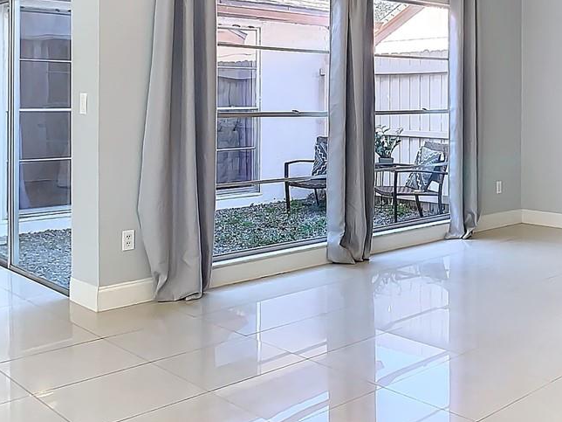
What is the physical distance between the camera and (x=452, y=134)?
21.6 feet

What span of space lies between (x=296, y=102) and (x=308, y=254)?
1181mm

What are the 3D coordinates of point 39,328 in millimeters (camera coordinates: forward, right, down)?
(4563, -1280, 615)

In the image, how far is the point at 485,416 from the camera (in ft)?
9.68

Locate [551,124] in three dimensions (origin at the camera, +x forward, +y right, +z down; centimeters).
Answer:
(694, 270, -85)

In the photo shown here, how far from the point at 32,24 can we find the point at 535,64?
453 cm

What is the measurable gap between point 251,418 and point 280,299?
180 cm

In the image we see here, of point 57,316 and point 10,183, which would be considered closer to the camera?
point 57,316

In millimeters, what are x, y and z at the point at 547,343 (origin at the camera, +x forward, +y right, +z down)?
(3718, 1387, 698)

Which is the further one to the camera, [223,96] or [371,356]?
[223,96]

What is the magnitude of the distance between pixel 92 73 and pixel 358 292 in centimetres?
217

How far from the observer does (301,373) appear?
3579 mm

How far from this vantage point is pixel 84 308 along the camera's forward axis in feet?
16.1

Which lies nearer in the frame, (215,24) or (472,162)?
(215,24)

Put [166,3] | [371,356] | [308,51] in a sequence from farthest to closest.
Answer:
[308,51] → [166,3] → [371,356]

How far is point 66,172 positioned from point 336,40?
213cm

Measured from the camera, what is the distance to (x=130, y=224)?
4885 millimetres

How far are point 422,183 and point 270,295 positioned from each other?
246 centimetres

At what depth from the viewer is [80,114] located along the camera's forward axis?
487 cm

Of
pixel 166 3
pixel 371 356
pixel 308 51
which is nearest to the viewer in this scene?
pixel 371 356

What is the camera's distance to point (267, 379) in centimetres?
353

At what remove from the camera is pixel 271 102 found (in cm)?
557

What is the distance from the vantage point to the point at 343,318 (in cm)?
442
